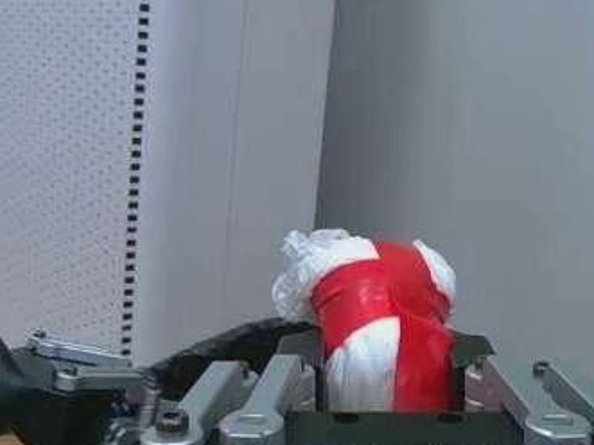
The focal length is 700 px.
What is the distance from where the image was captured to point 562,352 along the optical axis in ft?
3.32

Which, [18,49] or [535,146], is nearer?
[18,49]

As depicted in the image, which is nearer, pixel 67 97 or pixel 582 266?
pixel 67 97

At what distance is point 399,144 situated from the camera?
3.855 ft

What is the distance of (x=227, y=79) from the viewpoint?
800 mm

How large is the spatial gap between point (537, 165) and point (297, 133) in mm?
367

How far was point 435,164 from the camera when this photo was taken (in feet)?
3.71

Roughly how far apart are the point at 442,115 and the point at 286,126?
333 millimetres

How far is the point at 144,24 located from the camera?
73.7 cm

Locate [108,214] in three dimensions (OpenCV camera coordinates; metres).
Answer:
(-0.209, -0.010, 0.798)

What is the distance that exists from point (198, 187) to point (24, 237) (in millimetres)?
280

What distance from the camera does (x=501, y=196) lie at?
105.2cm

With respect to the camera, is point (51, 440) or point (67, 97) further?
point (67, 97)

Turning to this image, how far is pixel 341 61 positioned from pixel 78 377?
1009 mm

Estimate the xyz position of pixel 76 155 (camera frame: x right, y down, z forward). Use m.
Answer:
(-0.255, -0.079, 0.831)

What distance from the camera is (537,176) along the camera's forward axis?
39.72 inches

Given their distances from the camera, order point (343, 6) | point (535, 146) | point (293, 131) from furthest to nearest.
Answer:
1. point (343, 6)
2. point (535, 146)
3. point (293, 131)

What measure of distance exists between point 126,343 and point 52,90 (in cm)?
31.5

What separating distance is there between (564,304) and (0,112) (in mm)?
825

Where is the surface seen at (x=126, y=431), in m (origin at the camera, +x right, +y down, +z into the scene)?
(-0.073, 0.089, 0.310)

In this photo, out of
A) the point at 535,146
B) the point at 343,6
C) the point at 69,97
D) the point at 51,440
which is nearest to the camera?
the point at 51,440

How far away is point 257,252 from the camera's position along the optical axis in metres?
0.90

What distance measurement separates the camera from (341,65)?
1244 mm
